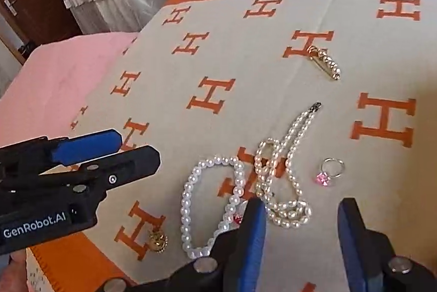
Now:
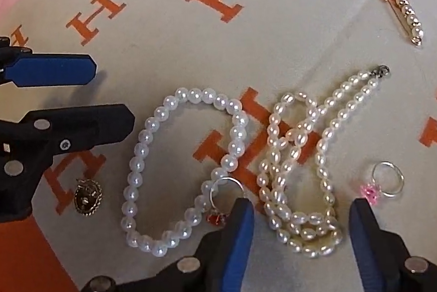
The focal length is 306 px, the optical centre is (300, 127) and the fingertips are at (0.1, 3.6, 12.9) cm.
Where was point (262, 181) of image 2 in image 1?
[260, 194]
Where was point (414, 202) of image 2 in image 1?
[355, 175]
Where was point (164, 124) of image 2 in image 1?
[196, 184]
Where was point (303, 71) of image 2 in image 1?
[268, 125]
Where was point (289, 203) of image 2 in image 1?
[275, 200]
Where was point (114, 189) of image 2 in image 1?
[174, 231]
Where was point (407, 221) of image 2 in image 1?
[353, 188]
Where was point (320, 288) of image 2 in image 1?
[308, 245]
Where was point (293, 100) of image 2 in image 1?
[266, 144]
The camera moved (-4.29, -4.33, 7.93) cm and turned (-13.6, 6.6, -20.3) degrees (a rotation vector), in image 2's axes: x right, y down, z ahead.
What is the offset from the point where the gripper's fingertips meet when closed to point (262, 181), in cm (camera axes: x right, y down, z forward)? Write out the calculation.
Same point in image 1: (260, 194)
Lens distortion: small
Corrected for the turn = (260, 194) rotated by (13.6, -6.6, 20.3) degrees = (217, 98)
Disparity in y = 98 - 181 = -83 px
Pixels from centre = 98 - 127 = -29 px
Depth = (focal length * move down - pixels from centre * move ahead) / disparity = (306 * (-4.33) - (-29) * 7.93) / (-83) = (-1324.98 - (-229.97)) / (-83) = -1095.01 / (-83) = 13.2 cm
Right of the camera = (x - centre x) * depth / focal length = (262 - 300) * 13.2 / 306 = -1.6 cm
Down from the camera = (y - centre y) * depth / focal length = (181 - 127) * 13.2 / 306 = 2.3 cm
From the fingertips = (right, down, depth) - fingertips = (-1.6, 2.3, 13.2) - (0.1, 3.6, 12.9) = (-1.7, -1.3, 0.3) cm
Between the fingers? maybe
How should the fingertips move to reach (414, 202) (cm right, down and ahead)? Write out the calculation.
Same point in image 1: (355, 175)
Lens distortion: significant, but it mostly cancels in the depth
Corrected for the turn = (355, 175) rotated by (13.6, -6.6, 20.3) degrees = (312, 113)
Disparity in x = 312 - 414 = -102 px
Pixels from centre = 312 - 300 = 12 px
Depth = (focal length * move right - pixels from centre * move ahead) / disparity = (306 * (-4.29) - 12 * 7.93) / (-102) = (-1312.74 - 95.16) / (-102) = -1407.9 / (-102) = 13.8 cm
Right of the camera: about 5.5 cm
Down from the camera: about 3.7 cm
From the fingertips = (right, down, depth) - fingertips = (5.5, 3.7, 13.8) - (0.1, 3.6, 12.9) = (5.4, 0.1, 0.9) cm
Between the fingers? no
